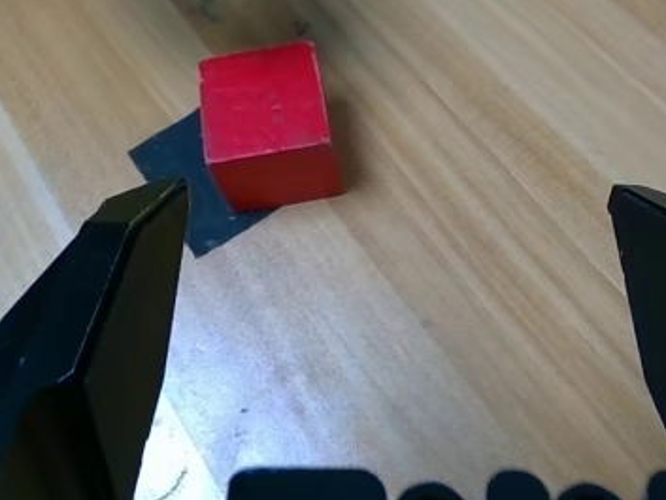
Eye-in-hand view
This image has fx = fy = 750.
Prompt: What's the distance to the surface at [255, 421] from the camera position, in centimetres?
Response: 24.0 cm

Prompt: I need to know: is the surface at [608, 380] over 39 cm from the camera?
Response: no

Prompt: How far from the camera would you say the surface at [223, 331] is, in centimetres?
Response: 25.3 cm

